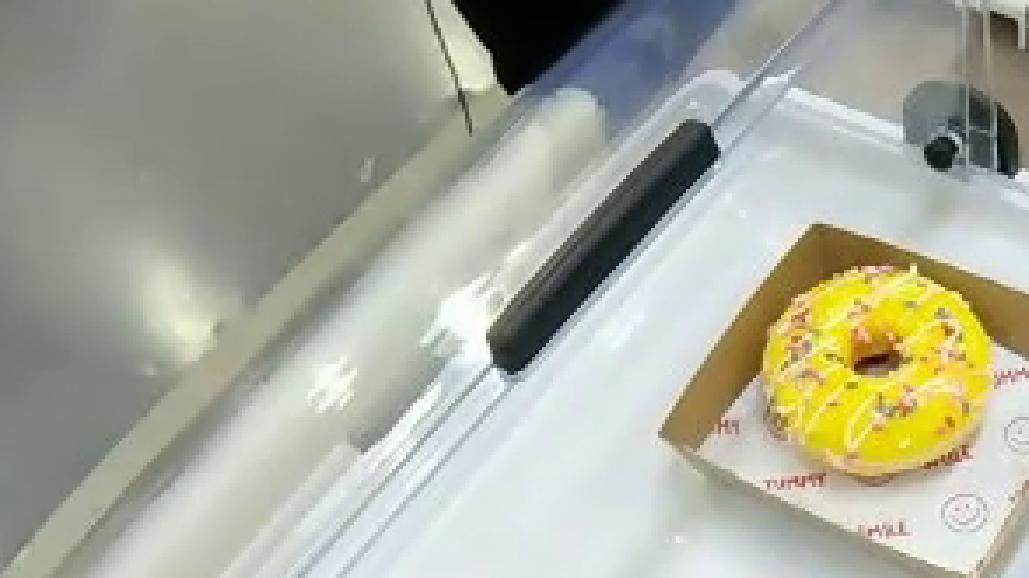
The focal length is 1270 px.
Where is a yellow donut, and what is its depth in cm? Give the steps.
Position in the image: (876, 359)
Endpoints: (764, 371), (992, 371)
Apparent size = 992 - 764 = 228 px
Real size ≈ 9.2 cm
Depth = focal length * real size / apparent size = 1270 * 9.2 / 228 = 51.2 cm
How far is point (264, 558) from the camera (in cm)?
32.2
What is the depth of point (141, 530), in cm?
33.5
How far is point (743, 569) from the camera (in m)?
0.494
